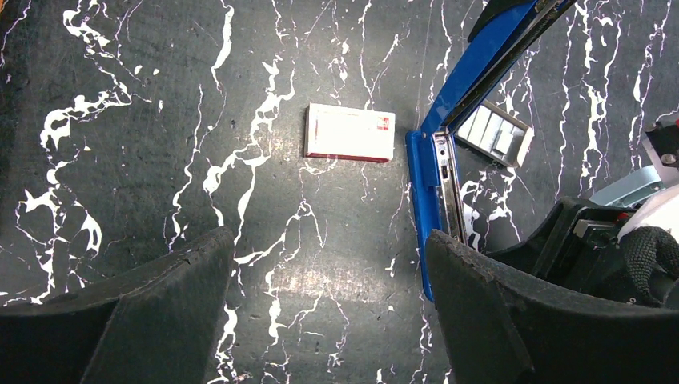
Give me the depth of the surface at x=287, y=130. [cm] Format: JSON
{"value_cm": 26.8}
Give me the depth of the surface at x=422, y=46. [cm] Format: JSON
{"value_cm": 29.4}
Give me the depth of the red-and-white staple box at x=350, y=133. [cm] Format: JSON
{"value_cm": 26.4}
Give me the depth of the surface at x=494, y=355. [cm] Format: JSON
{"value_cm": 8.6}
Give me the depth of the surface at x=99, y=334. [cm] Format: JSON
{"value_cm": 6.5}
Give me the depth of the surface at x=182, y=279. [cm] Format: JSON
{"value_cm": 10.1}
